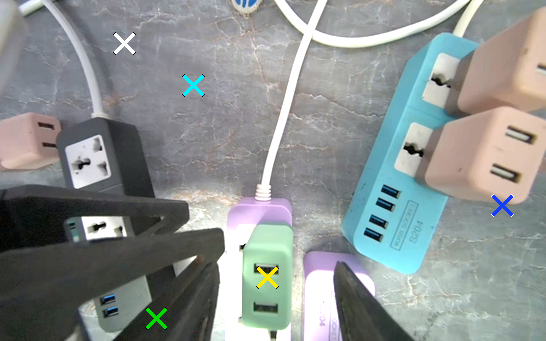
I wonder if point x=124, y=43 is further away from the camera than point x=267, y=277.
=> Yes
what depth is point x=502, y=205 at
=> 158 millimeters
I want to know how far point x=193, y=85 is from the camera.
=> 182 millimeters
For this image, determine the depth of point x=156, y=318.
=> 61 millimeters
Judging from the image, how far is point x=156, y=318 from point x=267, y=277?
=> 50 millimeters
